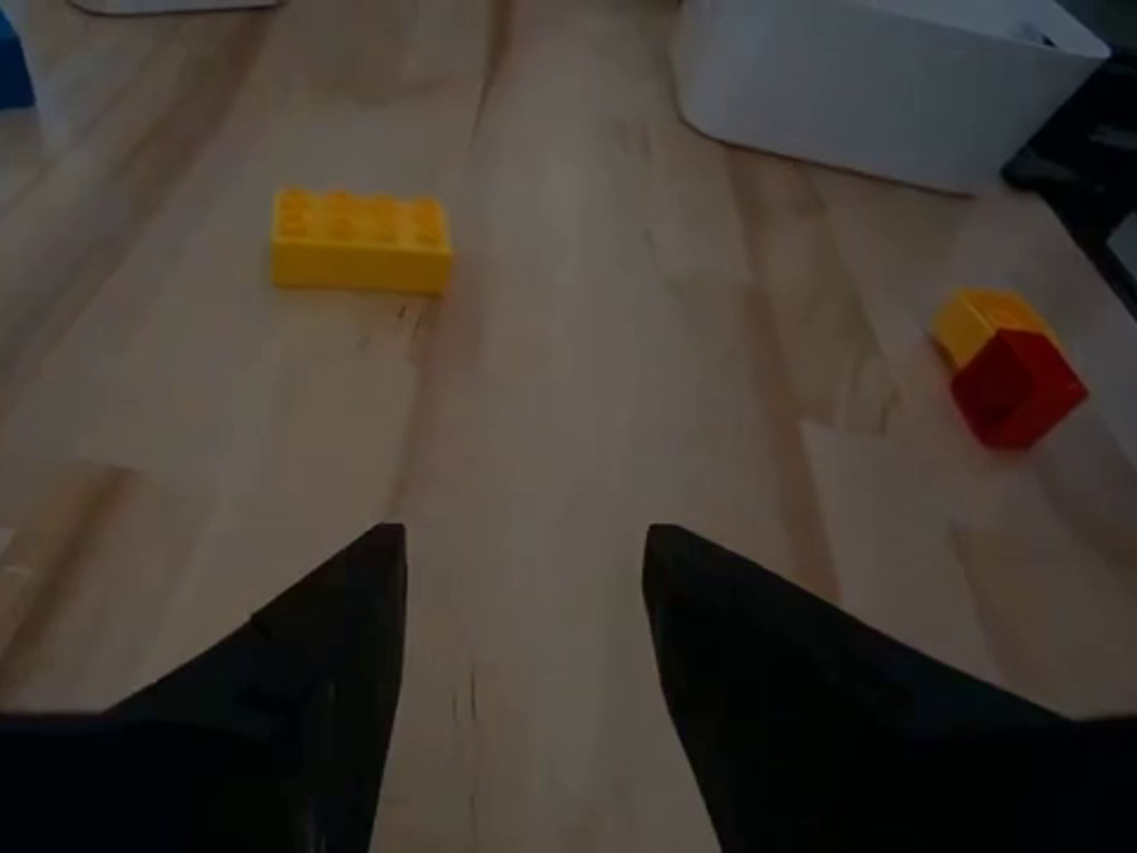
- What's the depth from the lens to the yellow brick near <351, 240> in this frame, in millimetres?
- Roughly 271 mm.
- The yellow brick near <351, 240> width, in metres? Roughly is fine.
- Probably around 0.03 m.
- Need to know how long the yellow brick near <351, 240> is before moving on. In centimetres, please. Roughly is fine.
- Around 6 cm, longest side.
